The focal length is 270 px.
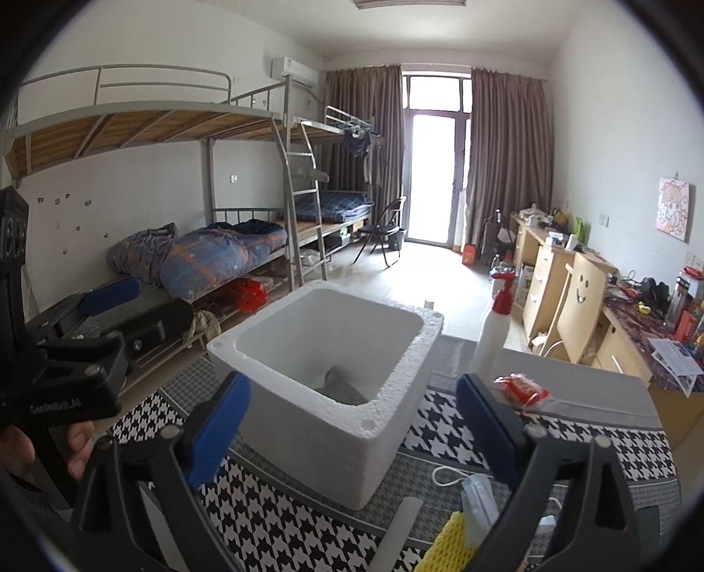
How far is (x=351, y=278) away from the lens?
103.54 inches

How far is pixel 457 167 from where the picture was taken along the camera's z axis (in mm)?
3156

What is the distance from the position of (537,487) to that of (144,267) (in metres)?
1.889

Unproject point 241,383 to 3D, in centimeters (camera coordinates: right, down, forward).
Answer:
(-4.6, 3.4, 10.0)

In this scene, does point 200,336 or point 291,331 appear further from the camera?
point 200,336

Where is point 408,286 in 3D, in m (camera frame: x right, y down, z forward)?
(0.533, -0.122, 2.514)

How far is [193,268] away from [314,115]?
341.9 cm

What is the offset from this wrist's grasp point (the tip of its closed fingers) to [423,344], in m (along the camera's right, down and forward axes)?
(0.061, 0.003, 0.098)

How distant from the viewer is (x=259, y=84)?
7.305 ft

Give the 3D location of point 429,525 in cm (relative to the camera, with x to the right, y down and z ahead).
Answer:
(7.9, 23.3, 19.6)

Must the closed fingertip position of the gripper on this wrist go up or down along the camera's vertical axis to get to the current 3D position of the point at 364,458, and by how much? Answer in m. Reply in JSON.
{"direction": "down", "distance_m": 0.067}

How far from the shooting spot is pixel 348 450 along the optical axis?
157 millimetres

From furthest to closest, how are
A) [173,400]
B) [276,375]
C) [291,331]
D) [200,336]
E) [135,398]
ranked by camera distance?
[200,336]
[135,398]
[173,400]
[291,331]
[276,375]

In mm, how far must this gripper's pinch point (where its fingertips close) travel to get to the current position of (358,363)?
210

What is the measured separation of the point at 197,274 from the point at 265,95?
8.277 ft

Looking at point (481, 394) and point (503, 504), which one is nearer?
point (481, 394)

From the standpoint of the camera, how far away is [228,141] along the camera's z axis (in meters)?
2.190

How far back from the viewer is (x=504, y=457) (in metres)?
0.063

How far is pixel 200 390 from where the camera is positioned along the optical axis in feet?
1.172

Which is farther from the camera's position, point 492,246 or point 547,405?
point 492,246

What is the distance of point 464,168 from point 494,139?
2.016ft

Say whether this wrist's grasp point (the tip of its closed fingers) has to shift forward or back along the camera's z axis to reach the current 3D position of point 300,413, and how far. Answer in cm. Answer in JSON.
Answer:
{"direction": "forward", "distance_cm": 3.8}

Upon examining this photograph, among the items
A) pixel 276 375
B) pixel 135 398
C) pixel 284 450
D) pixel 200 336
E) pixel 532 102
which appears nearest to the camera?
pixel 276 375

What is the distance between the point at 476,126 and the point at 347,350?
3.666 metres

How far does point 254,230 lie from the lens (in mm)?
1834

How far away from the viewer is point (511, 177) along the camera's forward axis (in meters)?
2.780

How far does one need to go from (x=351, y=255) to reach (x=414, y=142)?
1881mm
